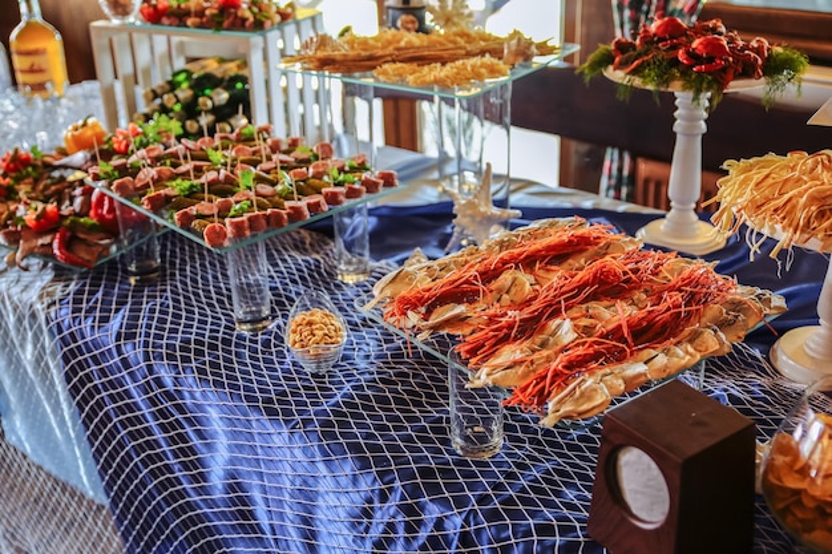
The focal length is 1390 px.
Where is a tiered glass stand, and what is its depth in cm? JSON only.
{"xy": [448, 118], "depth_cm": 251.4}
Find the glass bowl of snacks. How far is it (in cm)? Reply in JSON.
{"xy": [315, 332], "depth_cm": 195.7}
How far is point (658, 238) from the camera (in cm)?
229.0
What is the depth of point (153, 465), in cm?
201.5
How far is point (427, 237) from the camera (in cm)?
240.8
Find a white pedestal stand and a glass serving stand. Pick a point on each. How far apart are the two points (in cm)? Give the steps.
White pedestal stand: pixel (685, 186), depth ≈ 225.2 cm
Glass serving stand: pixel (253, 238), depth ≈ 199.5 cm
Difference across the image ≈ 67.4 cm
Depth difference = 225.2 - 199.5 = 25.7 cm
Total distance = √(difference across the image² + depth difference²) = √(67.4² + 25.7²) = 72.1 cm
